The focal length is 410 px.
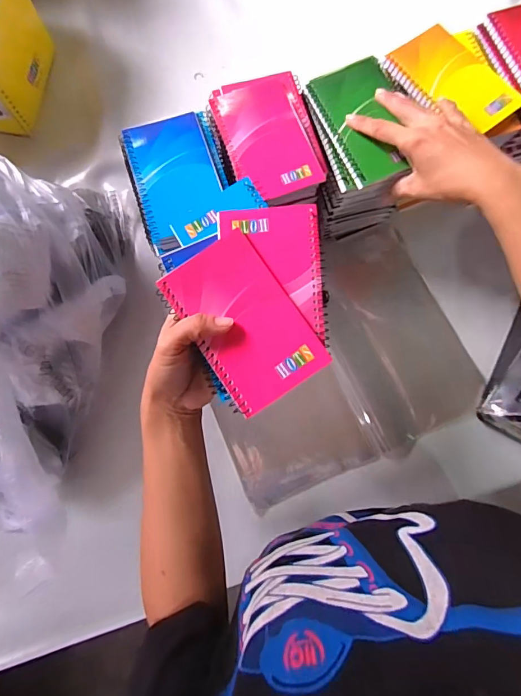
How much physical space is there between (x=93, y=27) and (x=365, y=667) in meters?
0.773

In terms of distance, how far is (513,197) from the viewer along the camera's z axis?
0.329 meters

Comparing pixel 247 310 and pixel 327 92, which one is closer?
pixel 247 310

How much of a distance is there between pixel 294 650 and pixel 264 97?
1.525 feet

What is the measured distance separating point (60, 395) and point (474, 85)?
1.762ft

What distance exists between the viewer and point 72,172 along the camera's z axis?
1.753ft

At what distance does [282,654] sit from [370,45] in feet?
2.446

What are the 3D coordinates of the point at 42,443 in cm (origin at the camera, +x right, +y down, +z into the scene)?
(-23.1, 9.8, 43.3)

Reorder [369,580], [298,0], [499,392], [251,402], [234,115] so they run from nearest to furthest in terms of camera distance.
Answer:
[369,580] → [251,402] → [234,115] → [499,392] → [298,0]

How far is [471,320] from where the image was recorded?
55.7cm

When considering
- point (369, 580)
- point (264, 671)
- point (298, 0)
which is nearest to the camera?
point (264, 671)

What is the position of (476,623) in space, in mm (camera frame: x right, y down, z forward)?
(109, 139, 230)

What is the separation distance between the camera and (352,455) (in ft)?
1.687

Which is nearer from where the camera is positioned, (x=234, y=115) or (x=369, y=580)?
(x=369, y=580)

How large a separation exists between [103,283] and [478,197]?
38.3cm

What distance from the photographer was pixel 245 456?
50.9 centimetres

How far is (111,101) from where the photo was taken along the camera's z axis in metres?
0.539

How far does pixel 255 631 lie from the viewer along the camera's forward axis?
0.259 meters

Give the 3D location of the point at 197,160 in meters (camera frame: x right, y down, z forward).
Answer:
(-0.067, -0.196, 0.412)

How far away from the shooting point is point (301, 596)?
0.271m

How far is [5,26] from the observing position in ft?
1.455

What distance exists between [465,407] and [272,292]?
0.331 metres

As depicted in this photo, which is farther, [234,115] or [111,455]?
[111,455]
